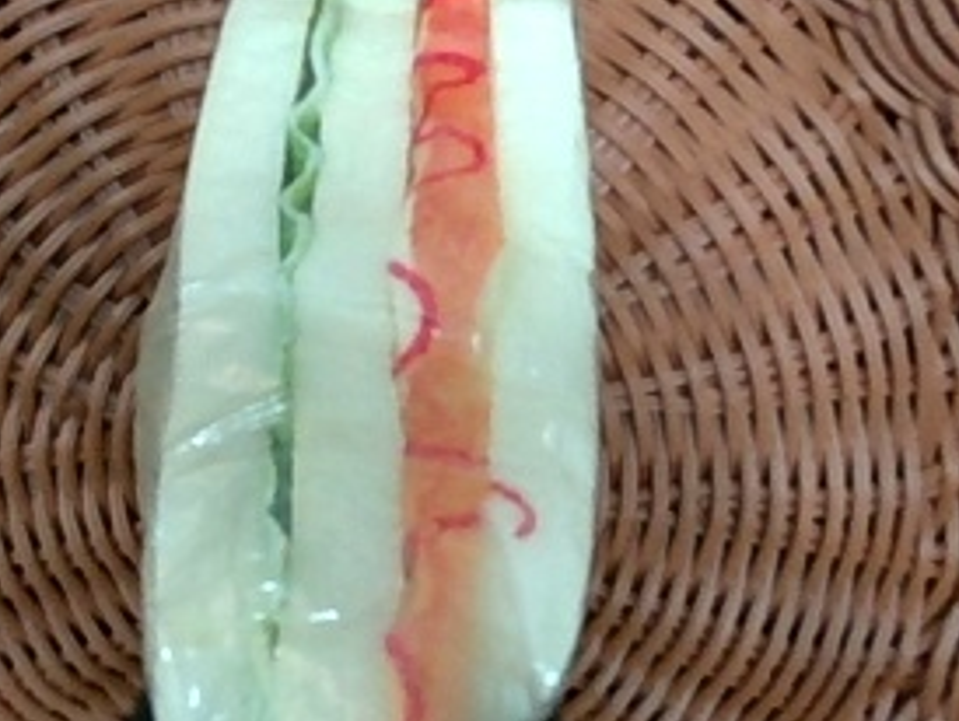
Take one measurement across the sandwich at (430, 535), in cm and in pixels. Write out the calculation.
Actual size: about 4.8 cm
Opposite edges: (149, 530), (593, 538)
Size in the image = sqrt((593 - 149)^2 + (538 - 530)^2) = 444 px
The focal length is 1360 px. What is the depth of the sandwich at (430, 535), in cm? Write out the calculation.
Distance from the camera = focal length * actual size / size in the image = 1360 * 4.8 / 444 = 14.7 cm
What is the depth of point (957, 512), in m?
0.232
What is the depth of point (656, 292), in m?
0.227
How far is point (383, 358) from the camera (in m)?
0.150
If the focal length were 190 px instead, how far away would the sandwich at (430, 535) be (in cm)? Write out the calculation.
Distance from the camera = focal length * actual size / size in the image = 190 * 4.8 / 444 = 2.1 cm
